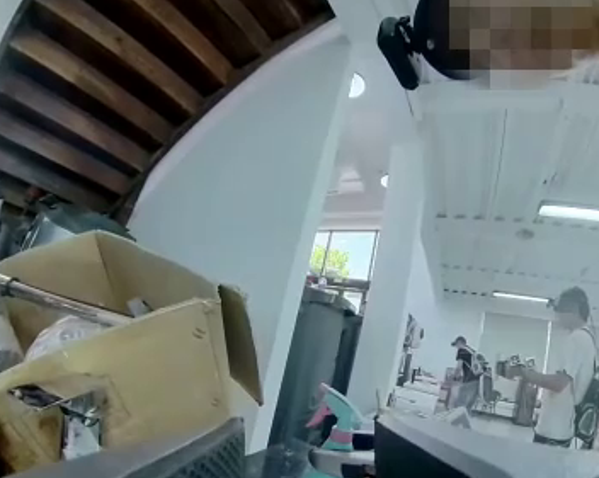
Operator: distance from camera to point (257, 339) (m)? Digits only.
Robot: 0.8
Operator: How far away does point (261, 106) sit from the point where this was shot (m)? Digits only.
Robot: 1.5
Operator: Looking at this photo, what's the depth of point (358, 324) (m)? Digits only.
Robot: 1.5
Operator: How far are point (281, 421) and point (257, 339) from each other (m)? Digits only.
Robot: 0.4
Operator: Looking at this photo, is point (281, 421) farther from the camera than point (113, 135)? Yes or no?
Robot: no
